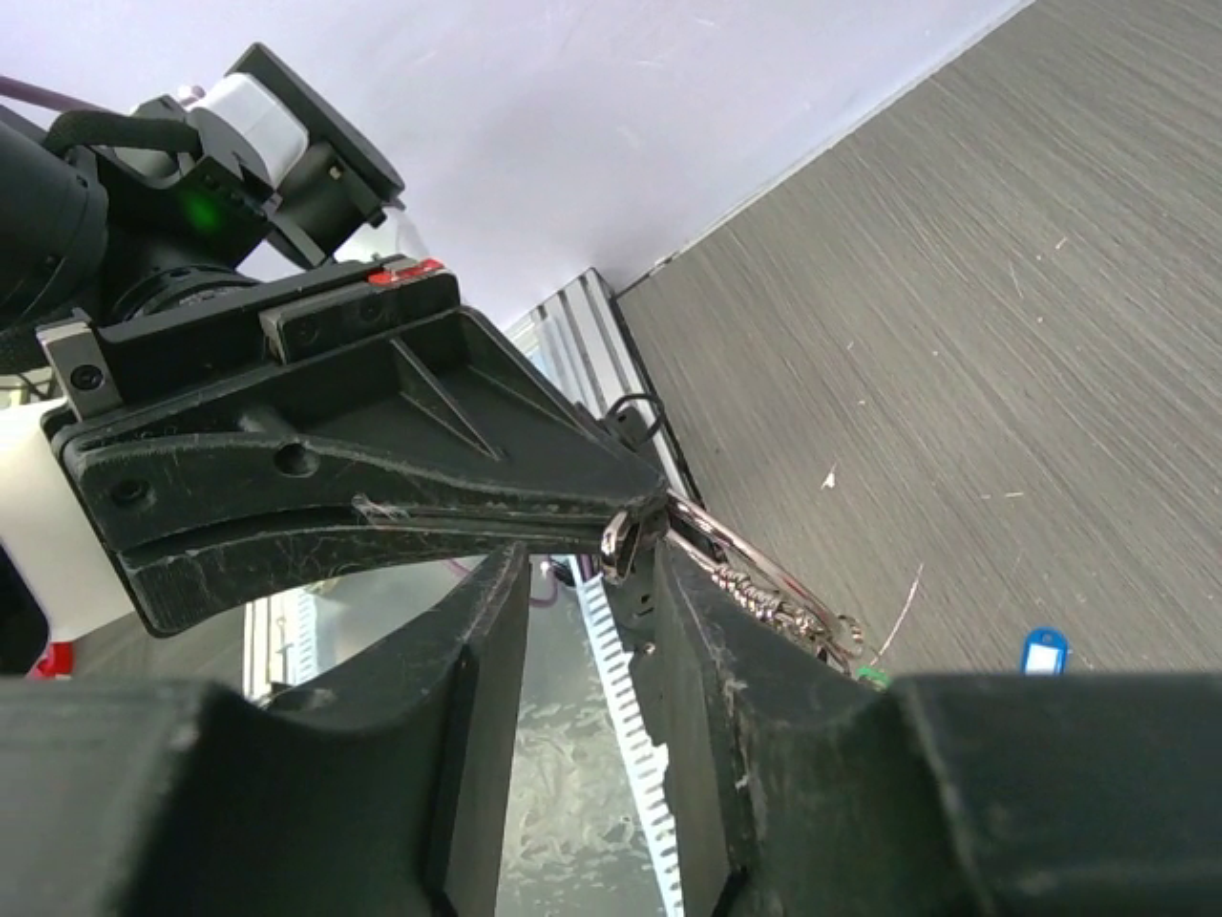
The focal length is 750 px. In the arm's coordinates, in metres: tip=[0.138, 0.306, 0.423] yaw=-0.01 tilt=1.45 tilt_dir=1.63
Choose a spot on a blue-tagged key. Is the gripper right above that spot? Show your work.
Blue-tagged key: at (1045, 648)
Spot straight below the gripper: (950, 807)
Gap right in the image ≈ 0.074 m
Gap up in the image ≈ 0.083 m
Image right, in the arm's axes = (cos(yaw), sin(yaw)) = (cos(-0.01), sin(-0.01)) = (1.000, -0.010)
Image up, in the arm's axes = (-sin(yaw), cos(yaw)) = (0.010, 1.000)
Move = gap right × image right + gap up × image up = 0.074 × (1.000, -0.010) + 0.083 × (0.010, 1.000) = (0.075, 0.082) m
Target = tip + move = (0.138, 0.306) + (0.075, 0.082) = (0.213, 0.388) m
Length of the move = √(0.075² + 0.082²) = 0.111 m
Lined up (within 0.02 m)? 0.111 ≥ 0.02, so no
